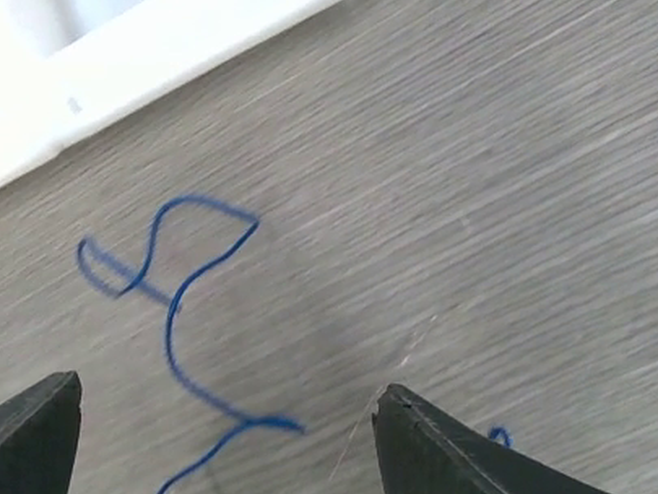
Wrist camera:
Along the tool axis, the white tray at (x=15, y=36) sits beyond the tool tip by 0.12 metres.
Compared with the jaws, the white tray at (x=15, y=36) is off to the left.
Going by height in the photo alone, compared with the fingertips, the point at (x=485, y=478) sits lower.
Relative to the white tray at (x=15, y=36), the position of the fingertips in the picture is lower.
